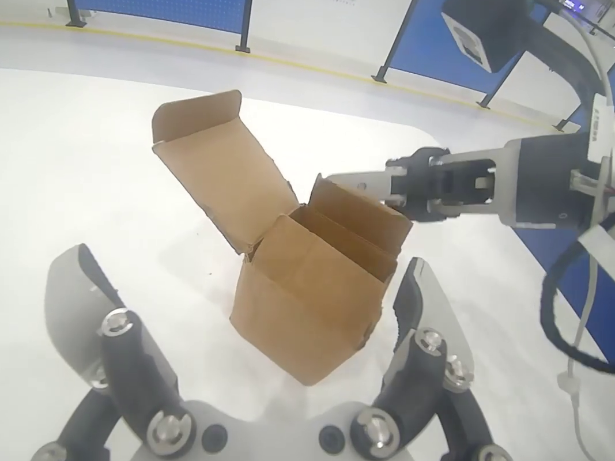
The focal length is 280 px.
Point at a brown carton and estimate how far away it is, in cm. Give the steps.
Pixel: (320, 261)
Edges: (153, 148), (378, 319)
Span in pixels = sqrt((378 - 153)^2 + (319 - 148)^2) = 283 px
Physical span ≈ 15.4 cm
Depth = focal length * physical span / span in pixels = 280 * 15.4 / 283 = 15.2 cm
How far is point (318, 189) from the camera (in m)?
0.18
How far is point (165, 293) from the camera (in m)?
0.23
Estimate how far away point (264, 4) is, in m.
2.40
